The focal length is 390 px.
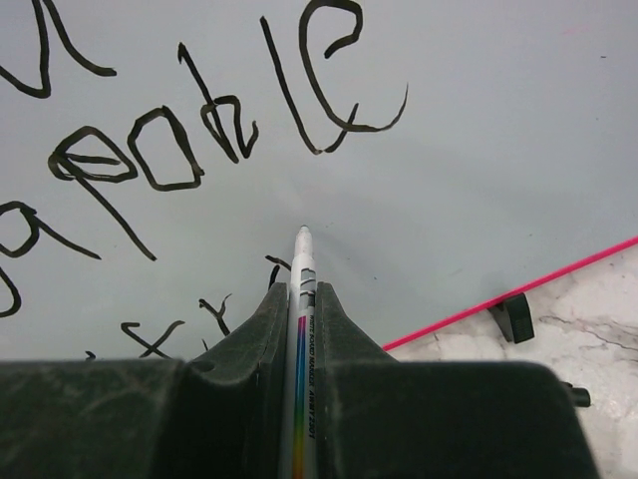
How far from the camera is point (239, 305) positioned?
0.218 meters

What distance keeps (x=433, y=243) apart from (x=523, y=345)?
0.101 metres

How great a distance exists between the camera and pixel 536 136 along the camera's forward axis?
0.196 metres

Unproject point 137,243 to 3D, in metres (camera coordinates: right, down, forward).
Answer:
(-0.090, 0.001, 0.190)

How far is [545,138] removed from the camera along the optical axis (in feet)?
0.647

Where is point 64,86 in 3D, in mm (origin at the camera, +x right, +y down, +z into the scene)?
(-101, -61, 152)

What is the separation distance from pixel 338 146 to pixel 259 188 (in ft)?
0.137

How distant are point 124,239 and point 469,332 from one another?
21.7cm

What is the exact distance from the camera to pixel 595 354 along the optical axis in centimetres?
24.0

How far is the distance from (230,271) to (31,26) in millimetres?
128

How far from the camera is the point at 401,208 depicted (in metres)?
0.204

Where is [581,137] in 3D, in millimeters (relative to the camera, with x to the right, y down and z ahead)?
(135, -54, 200)

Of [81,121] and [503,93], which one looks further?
[503,93]

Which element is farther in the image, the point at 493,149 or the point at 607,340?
the point at 607,340

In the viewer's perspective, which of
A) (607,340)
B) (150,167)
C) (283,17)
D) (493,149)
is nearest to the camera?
(283,17)

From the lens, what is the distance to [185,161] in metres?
0.174

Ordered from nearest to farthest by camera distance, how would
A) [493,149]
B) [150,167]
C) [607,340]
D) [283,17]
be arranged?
[283,17]
[150,167]
[493,149]
[607,340]

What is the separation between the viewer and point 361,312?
23.5cm

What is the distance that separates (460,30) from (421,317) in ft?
0.520

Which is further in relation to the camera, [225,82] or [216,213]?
[216,213]

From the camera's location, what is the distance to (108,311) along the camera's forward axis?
0.206 metres

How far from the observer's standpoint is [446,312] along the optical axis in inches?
9.66

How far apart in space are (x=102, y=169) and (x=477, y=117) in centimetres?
17.3
